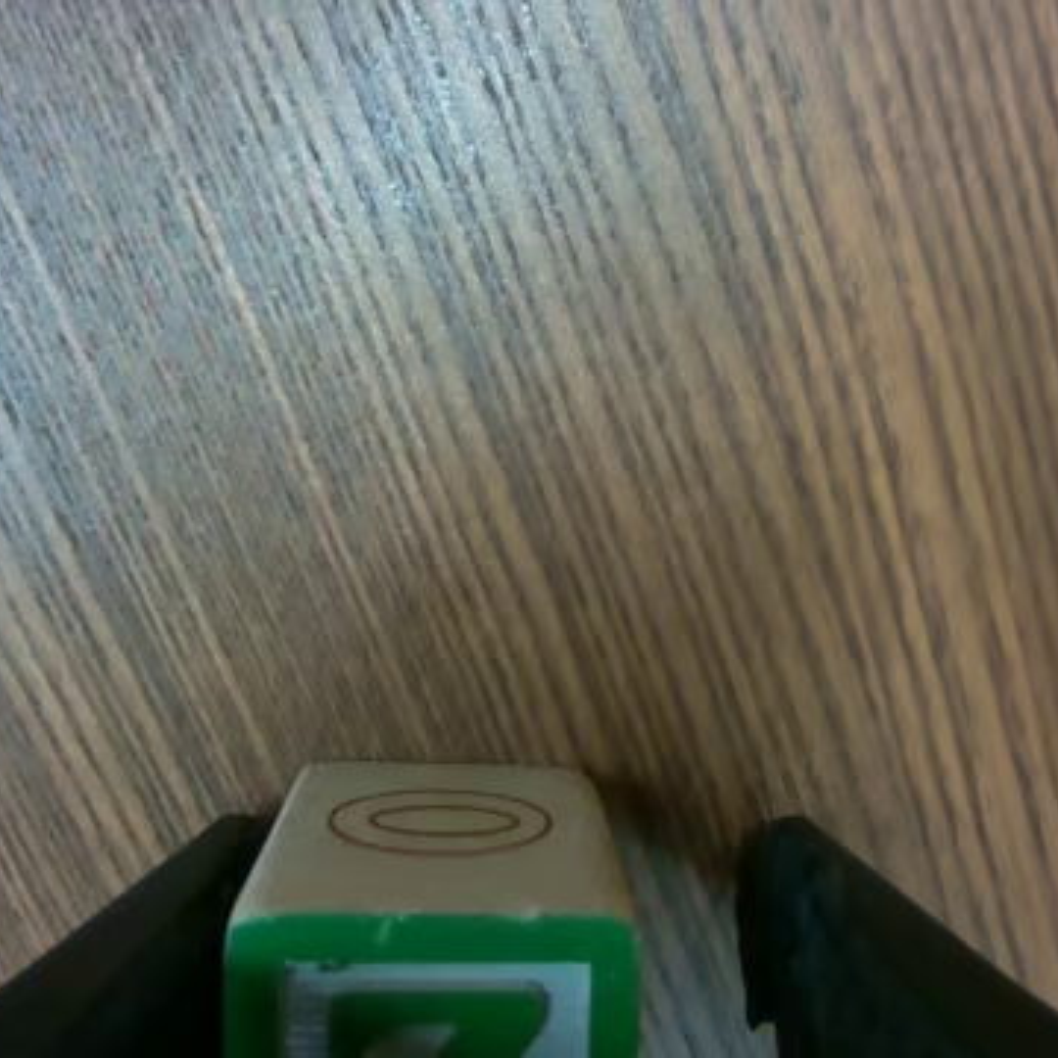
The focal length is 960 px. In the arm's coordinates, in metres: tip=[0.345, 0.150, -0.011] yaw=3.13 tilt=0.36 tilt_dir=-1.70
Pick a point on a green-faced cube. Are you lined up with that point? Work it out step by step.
Green-faced cube: pixel (433, 938)
Spot straight below the gripper: (512, 868)
Gap right in the image ≈ -0.006 m
Gap up in the image ≈ 0.008 m, after correcting for the viewing angle (in raw pixels, the point is below the landing spot)
Image right, in the arm's axes = (cos(yaw), sin(yaw)) = (cos(3.13), sin(3.13)) = (-1.000, 0.012)
Image up, in the arm's axes = (-sin(yaw), cos(yaw)) = (-0.012, -1.000)
Move = gap right × image right + gap up × image up = -0.006 × (-1.000, 0.012) + 0.008 × (-0.012, -1.000) = (0.006, -0.008) m
Goal = tip + move = (0.345, 0.150) + (0.006, -0.008) = (0.351, 0.142) m
Length of the move = √(0.006² + (-0.008)²) = 0.010 m
Lined up (within 0.02 m)? 0.010 < 0.02, so yes
